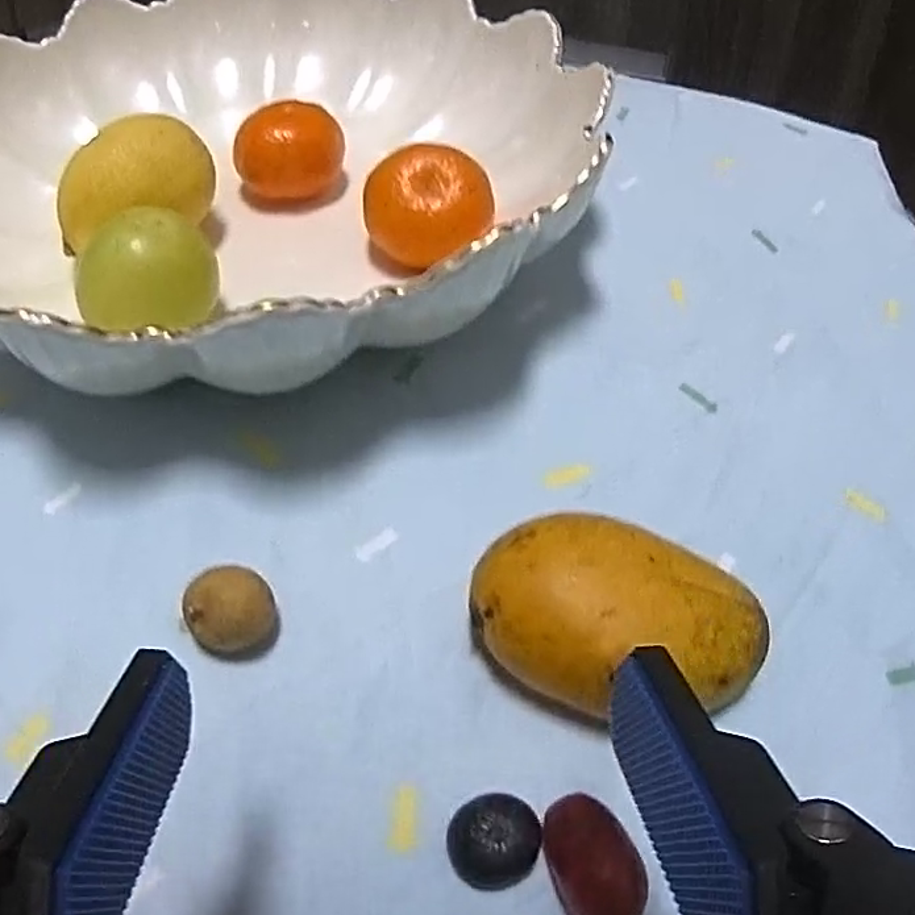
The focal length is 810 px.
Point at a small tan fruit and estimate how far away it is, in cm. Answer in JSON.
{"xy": [229, 612], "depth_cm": 19.0}
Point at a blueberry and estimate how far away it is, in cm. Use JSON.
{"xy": [493, 839], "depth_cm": 15.9}
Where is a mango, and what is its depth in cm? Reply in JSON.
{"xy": [566, 595], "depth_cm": 17.7}
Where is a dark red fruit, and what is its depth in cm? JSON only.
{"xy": [602, 886], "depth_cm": 14.8}
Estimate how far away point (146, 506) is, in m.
0.23
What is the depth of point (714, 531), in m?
0.22
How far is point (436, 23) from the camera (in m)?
0.35
